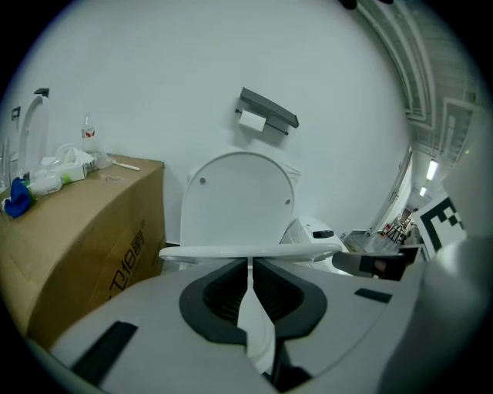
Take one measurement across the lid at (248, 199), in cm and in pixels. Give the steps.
Actual size ≈ 34.0 cm
Endpoints: (183, 199), (293, 199)
Size in pixels = 293 − 183 = 110 px
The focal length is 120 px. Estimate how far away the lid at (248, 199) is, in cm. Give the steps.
Distance = focal length × actual size / size in pixels = 120 × 34.0 / 110 = 37.1 cm
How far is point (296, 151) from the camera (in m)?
0.623
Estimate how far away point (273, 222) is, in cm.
39.9
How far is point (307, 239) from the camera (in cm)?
63.1
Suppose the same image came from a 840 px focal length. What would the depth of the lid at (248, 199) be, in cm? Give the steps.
Distance = focal length × actual size / size in pixels = 840 × 34.0 / 110 = 259.6 cm
